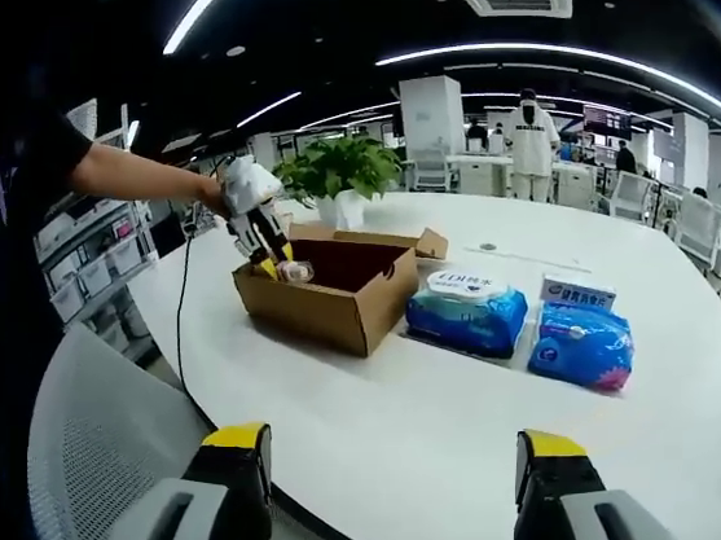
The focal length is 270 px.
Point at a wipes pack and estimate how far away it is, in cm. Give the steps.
Position in the image: (465, 312)
Edge pixels: (412, 297), (522, 326)
Apparent size = sqrt((522 - 412)^2 + (326 - 297)^2) = 114 px
Real size: about 14.6 cm
Distance = focal length * real size / apparent size = 270 * 14.6 / 114 = 34.6 cm
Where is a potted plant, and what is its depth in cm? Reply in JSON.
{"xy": [338, 171], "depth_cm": 69.6}
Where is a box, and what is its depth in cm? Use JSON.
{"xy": [350, 316], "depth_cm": 31.8}
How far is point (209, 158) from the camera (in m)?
4.732
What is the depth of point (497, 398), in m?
0.269
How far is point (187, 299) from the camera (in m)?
0.578
